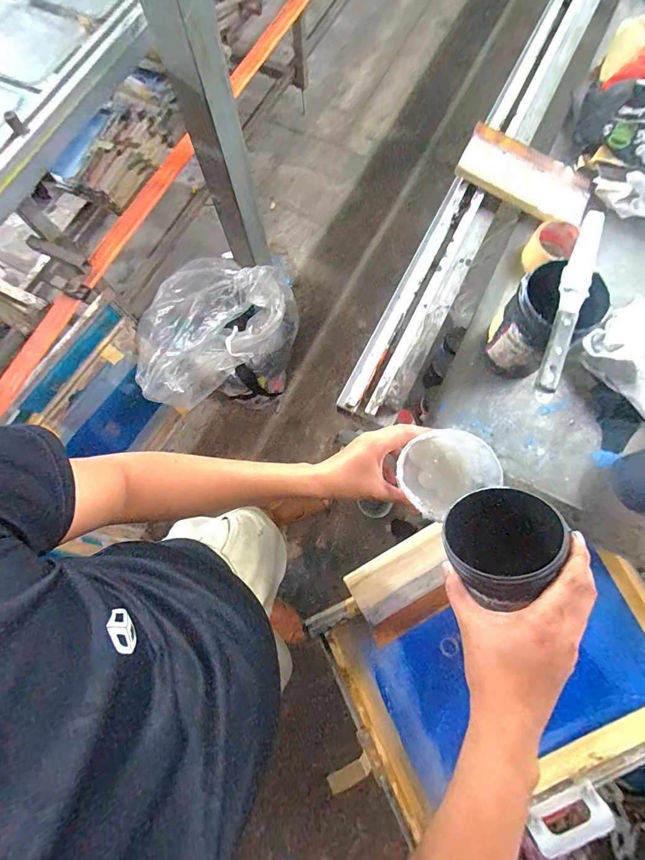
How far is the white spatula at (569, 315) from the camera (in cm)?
44.9
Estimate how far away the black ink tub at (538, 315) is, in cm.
52.9
